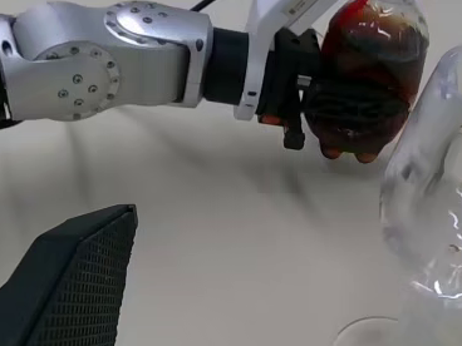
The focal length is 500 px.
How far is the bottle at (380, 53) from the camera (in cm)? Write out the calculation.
Actual size ≈ 6.8 cm
Endpoints: (324, 39), (424, 65)
Size in pixels = √((424 - 324)² + (65 - 39)²) = 103 px
Depth = focal length · actual size / size in pixels = 500 · 6.8 / 103 = 33.0 cm
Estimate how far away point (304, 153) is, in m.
0.404
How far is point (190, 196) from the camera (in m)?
0.355
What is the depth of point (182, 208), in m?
0.346
